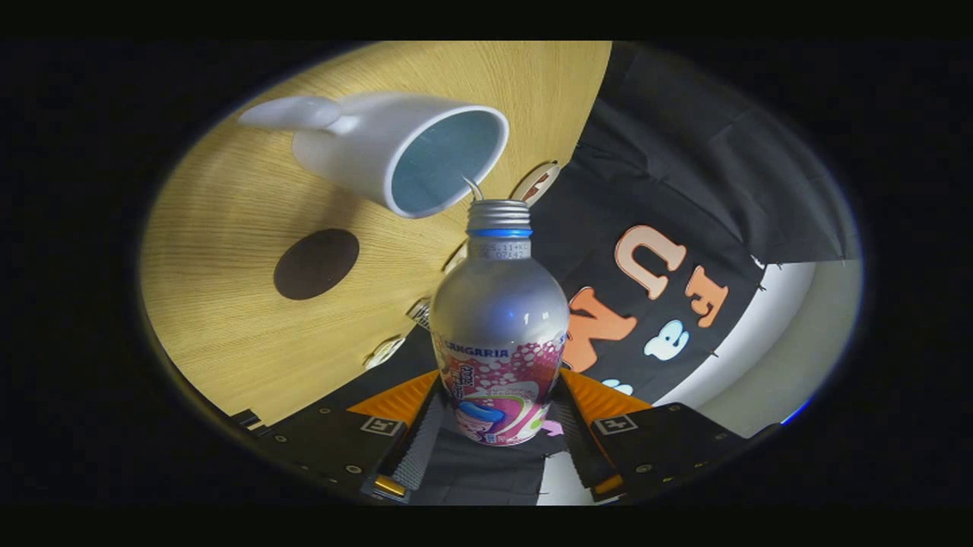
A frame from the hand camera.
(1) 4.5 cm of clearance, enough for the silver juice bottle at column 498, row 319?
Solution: no
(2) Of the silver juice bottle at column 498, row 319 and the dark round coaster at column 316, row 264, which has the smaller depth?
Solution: the silver juice bottle
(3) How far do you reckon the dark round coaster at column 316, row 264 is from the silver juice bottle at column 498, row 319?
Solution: about 23.0 cm
